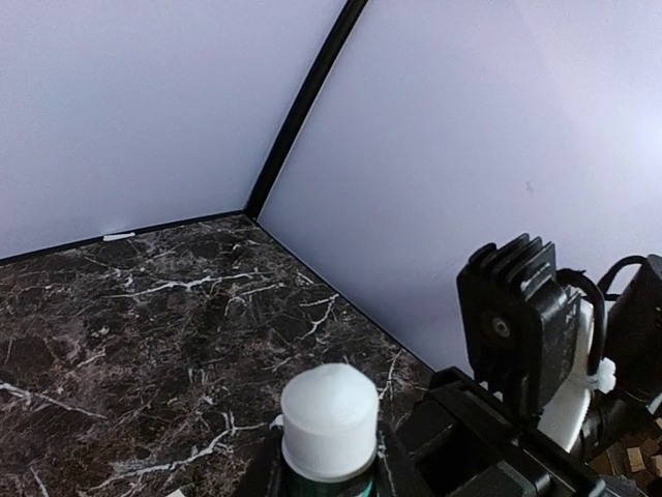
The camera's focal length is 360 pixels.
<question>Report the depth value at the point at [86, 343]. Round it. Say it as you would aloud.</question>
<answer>thirty-seven centimetres</answer>
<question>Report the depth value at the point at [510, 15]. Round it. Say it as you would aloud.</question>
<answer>fifty-one centimetres</answer>
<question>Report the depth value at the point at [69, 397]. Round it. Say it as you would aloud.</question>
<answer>thirty centimetres</answer>
